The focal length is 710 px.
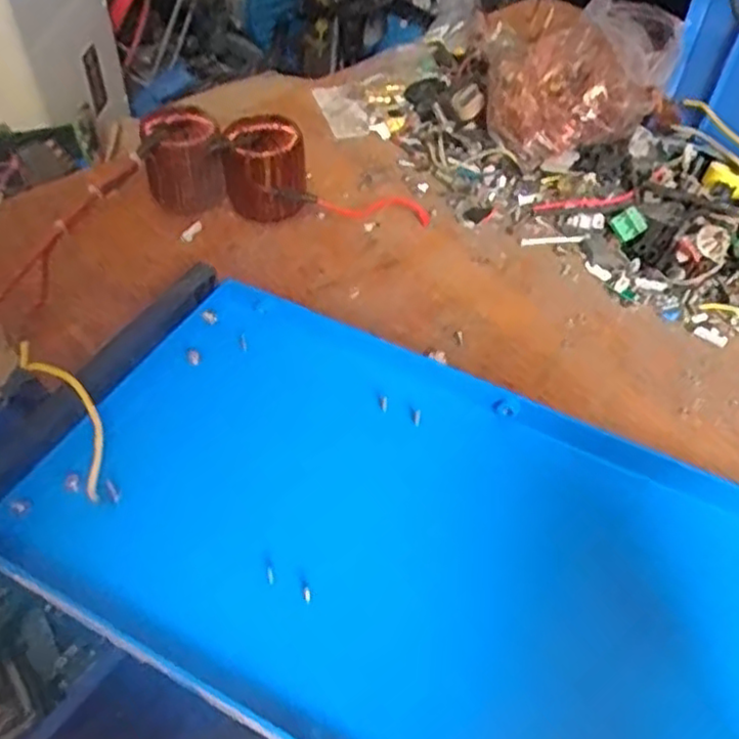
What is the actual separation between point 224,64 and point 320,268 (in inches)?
52.58

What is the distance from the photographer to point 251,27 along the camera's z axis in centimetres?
215.2

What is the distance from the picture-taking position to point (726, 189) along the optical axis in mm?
584

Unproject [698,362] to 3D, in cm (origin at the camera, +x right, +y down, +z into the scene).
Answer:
(23.6, -0.5, 50.6)

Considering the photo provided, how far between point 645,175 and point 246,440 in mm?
407

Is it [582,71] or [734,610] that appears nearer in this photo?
[734,610]

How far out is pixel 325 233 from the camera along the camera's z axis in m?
0.596

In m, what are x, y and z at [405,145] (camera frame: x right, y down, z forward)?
(0.035, -0.216, 0.682)

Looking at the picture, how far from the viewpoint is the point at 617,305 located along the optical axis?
1.768ft

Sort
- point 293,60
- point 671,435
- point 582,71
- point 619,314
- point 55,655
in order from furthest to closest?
1. point 293,60
2. point 55,655
3. point 582,71
4. point 619,314
5. point 671,435

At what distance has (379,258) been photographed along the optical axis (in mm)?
577

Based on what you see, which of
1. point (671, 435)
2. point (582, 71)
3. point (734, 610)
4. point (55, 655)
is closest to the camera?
point (734, 610)

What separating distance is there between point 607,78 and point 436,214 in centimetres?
17.7

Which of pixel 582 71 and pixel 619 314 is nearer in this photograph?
pixel 619 314

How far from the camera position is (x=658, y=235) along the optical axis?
22.48 inches

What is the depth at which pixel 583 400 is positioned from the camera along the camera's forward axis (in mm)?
478

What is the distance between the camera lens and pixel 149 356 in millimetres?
395

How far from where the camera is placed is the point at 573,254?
580 millimetres

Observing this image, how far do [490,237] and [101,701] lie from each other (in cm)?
55.9

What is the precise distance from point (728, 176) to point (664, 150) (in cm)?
5.6

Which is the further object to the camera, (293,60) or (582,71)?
(293,60)

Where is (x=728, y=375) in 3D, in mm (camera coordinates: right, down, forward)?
(254, 4, 500)

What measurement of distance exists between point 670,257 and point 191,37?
1.603 meters
